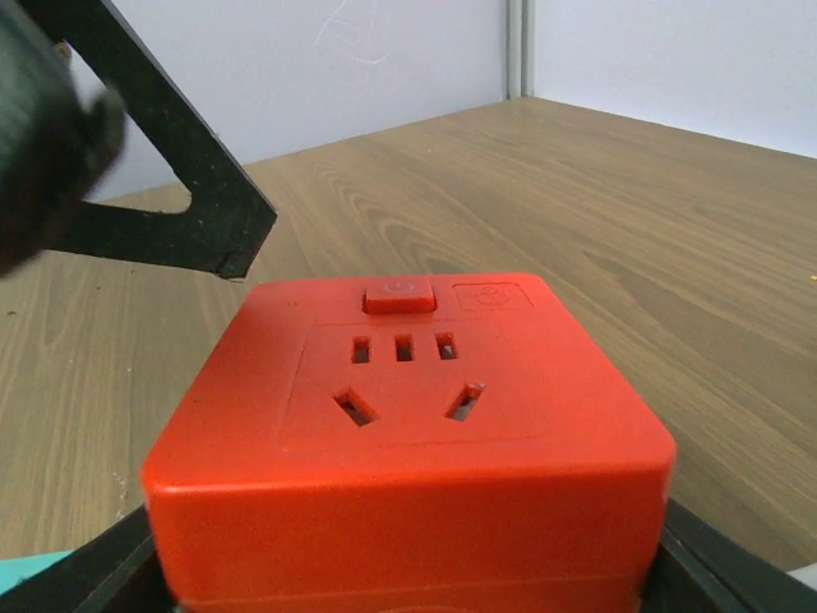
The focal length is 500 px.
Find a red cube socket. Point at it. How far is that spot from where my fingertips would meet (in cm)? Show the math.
Where the fingertips would meet: pixel (412, 480), depth ~ 9.6 cm
Red cube socket: pixel (406, 443), depth ~ 5.4 cm
Forward = object depth - fingertip depth = 5.4 - 9.6 = -4.2 cm
Right of the fingertips ~ -0.1 cm
Down from the fingertips ~ -1.8 cm
Distance = sqrt(forward**2 + right**2 + down**2) = sqrt((-4.2)**2 + (-0.1)**2 + (-1.8)**2) = 4.6 cm
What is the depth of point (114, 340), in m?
0.260
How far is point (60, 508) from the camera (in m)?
0.174
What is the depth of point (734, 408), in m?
0.177
